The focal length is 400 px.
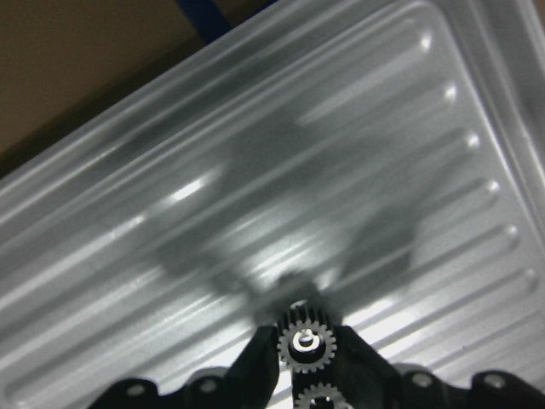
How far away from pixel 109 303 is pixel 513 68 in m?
0.17

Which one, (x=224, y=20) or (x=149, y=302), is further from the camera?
(x=149, y=302)

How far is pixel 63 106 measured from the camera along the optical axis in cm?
13.7

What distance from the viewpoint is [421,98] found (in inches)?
5.39

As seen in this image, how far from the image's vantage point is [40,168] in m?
0.14

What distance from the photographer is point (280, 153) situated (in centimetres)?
14.1

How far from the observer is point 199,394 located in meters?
0.10

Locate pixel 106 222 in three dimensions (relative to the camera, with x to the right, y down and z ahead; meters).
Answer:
(-0.062, 0.007, 0.146)

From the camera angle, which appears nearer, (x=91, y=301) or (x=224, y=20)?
(x=224, y=20)

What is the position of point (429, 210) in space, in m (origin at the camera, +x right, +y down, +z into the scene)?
(0.057, 0.002, 0.146)

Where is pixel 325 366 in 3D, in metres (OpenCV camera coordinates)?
(0.016, 0.050, 0.123)

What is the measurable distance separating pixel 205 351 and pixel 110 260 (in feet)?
0.17

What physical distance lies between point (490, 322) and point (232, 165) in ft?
0.39

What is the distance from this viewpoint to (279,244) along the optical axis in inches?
5.86

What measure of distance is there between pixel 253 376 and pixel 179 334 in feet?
0.17

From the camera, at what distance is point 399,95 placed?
0.14 metres

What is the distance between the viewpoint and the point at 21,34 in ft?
0.43

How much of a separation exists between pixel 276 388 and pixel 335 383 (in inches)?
0.65

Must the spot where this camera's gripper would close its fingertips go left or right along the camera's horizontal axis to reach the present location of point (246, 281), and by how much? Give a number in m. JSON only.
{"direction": "left", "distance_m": 0.022}

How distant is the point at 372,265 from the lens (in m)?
0.15

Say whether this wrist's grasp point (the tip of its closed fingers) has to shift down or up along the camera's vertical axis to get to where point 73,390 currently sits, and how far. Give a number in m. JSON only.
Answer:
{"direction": "down", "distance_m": 0.019}

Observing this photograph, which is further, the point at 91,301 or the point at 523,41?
the point at 91,301

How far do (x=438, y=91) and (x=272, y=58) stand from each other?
58mm

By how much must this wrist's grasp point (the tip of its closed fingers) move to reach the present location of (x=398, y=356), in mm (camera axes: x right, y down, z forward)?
(39, 4, 1)

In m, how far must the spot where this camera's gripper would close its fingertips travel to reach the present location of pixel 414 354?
0.04
